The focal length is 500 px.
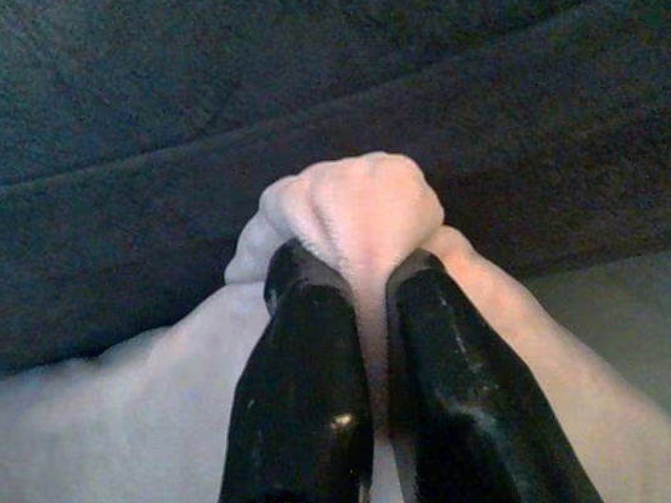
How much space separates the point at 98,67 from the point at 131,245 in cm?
6.9

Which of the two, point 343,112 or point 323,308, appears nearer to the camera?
point 323,308

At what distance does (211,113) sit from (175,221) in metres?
0.047

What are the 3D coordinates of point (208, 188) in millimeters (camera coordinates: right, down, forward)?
(-41, -20, 159)

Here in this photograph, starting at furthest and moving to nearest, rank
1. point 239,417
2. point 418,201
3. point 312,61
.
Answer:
1. point 312,61
2. point 418,201
3. point 239,417

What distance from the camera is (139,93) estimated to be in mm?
135

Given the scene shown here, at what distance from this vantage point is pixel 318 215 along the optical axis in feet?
0.286

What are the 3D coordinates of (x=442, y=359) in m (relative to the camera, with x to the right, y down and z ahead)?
(0.013, 0.014, 0.064)

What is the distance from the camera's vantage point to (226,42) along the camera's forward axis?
0.125m

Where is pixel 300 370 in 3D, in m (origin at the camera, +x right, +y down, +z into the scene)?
(-0.004, 0.015, 0.062)

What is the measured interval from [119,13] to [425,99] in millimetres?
79

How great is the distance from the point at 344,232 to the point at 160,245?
116 millimetres

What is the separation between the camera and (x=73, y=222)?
170 mm

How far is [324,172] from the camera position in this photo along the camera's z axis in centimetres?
9.3

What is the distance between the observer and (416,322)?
7.0 centimetres

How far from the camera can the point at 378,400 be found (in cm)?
8.2

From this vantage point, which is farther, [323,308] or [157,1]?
[157,1]

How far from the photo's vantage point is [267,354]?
6.6 centimetres

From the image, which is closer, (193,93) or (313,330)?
(313,330)

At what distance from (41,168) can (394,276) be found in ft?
0.421

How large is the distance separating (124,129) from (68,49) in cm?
2.5

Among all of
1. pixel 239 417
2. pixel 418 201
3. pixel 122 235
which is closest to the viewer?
pixel 239 417

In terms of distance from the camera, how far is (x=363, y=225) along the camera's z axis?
0.085m
